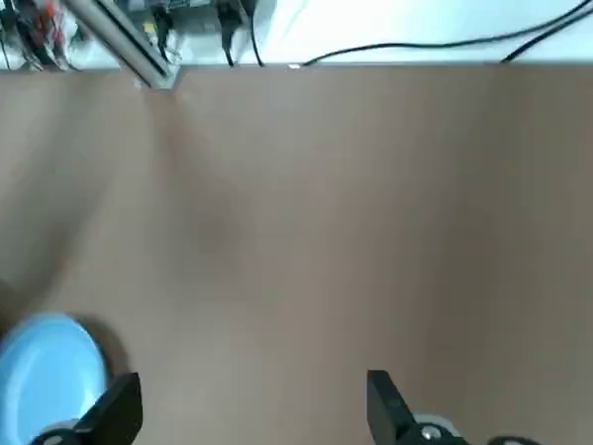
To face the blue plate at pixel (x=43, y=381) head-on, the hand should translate 11 inches left and 6 inches down.
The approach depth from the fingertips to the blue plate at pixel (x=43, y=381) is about 12 inches.
